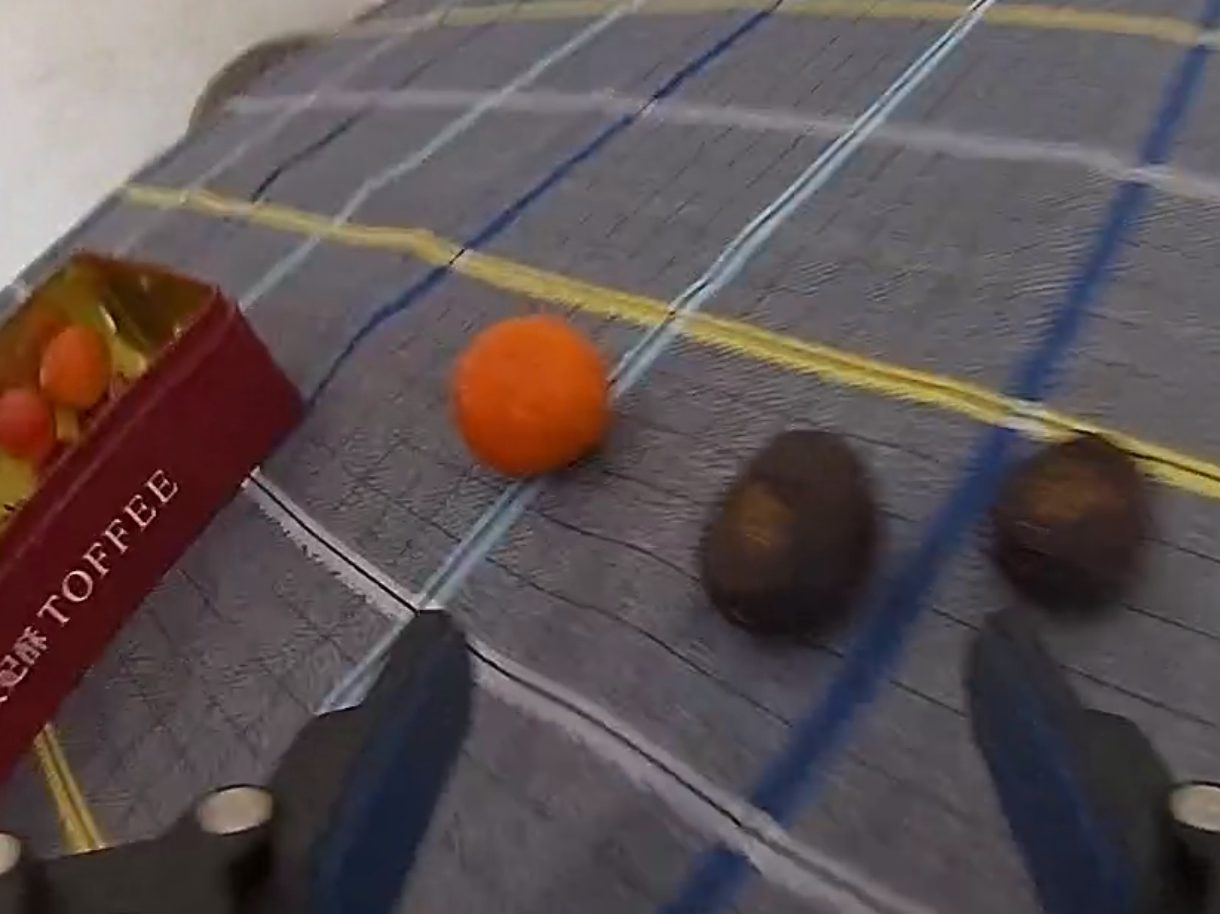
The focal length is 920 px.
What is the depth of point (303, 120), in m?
0.51
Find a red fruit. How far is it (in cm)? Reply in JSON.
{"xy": [18, 423], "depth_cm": 29.7}
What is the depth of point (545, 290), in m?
0.29
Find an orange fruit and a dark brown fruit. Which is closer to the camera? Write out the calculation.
Orange fruit: pixel (529, 383), depth ≈ 21.2 cm
Dark brown fruit: pixel (793, 531), depth ≈ 16.3 cm
Depths: 16.3 < 21.2
Answer: dark brown fruit
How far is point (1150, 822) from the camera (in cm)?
7.1
